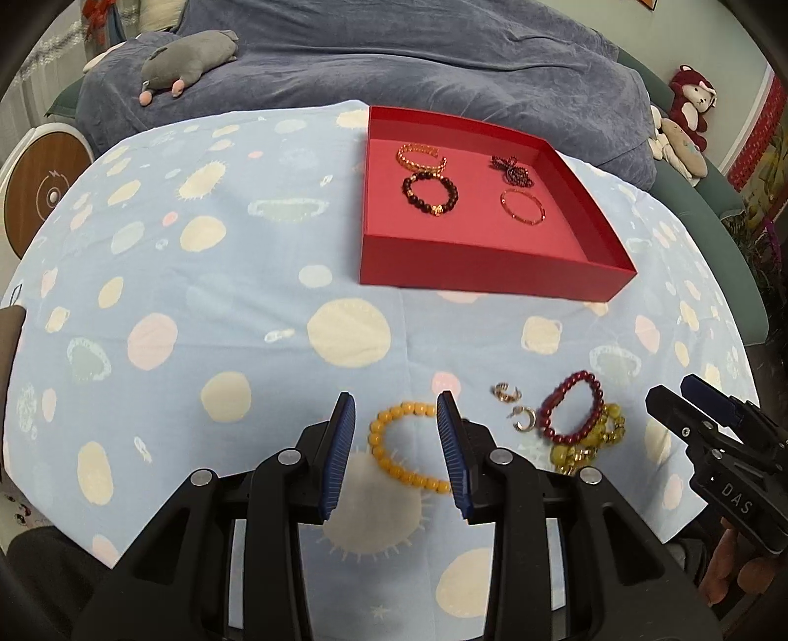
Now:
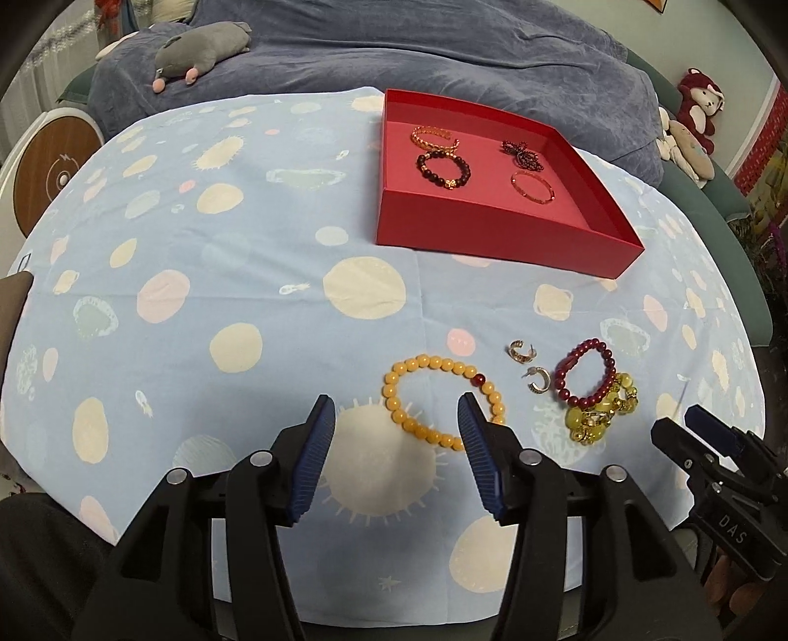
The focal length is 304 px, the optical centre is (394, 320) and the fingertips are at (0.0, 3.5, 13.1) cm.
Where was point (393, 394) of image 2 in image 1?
[379, 442]
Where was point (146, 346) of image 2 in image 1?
[139, 392]
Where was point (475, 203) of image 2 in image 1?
[459, 243]
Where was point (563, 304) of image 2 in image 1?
[551, 336]
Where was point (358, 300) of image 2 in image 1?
[342, 347]
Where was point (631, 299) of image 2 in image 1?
[622, 322]
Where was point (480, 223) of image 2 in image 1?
[466, 261]
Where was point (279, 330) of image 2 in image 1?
[267, 379]
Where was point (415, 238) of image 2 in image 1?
[400, 276]
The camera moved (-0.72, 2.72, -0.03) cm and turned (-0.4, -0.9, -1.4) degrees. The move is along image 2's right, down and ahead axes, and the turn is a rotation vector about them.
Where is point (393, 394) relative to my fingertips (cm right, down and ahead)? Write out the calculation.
Same point in image 1: (379, 442)
Lens distortion: too large to triangulate
Depth ≈ 16.2 cm
Right of the camera = (x - centre x) · depth / focal length = (393 - 394) · 16.2 / 304 = -0.1 cm
Down from the camera = (y - centre y) · depth / focal length = (394 - 320) · 16.2 / 304 = 3.9 cm
Offset = (right, down, depth) - fingertips = (-0.1, 3.9, 16.2) - (0.0, 3.5, 13.1) = (-0.1, 0.4, 3.1) cm
Would closing now pinch that exact spot? no
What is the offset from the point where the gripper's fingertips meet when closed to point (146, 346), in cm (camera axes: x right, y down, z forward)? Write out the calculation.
Same point in image 1: (139, 392)
Lens distortion: too large to triangulate
Depth ≈ 15.1 cm
Right of the camera ≈ -16.5 cm
Down from the camera ≈ 1.7 cm
Offset = (right, down, depth) - fingertips = (-16.5, 1.7, 15.1) - (0.0, 3.5, 13.1) = (-16.5, -1.8, 2.0) cm
Would closing now pinch that exact spot? no
